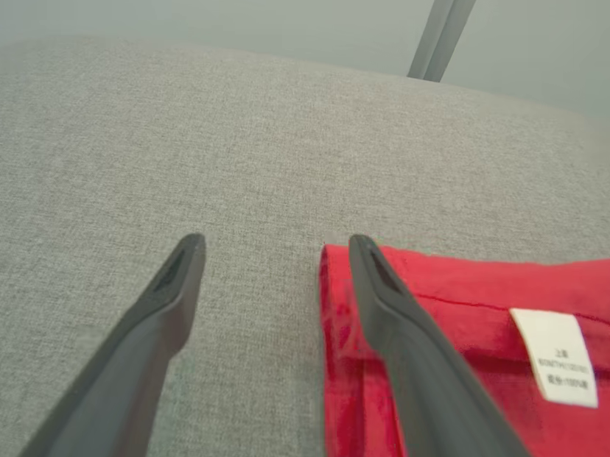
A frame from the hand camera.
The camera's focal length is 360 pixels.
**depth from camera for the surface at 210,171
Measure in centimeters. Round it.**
21 centimetres

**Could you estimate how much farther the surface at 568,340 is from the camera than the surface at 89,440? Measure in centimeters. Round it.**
7 centimetres

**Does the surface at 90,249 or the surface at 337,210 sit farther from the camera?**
The surface at 337,210

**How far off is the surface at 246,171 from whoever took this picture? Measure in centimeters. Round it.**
21 centimetres

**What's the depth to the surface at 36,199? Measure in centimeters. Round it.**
17 centimetres

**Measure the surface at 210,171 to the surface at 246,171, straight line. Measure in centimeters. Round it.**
2 centimetres

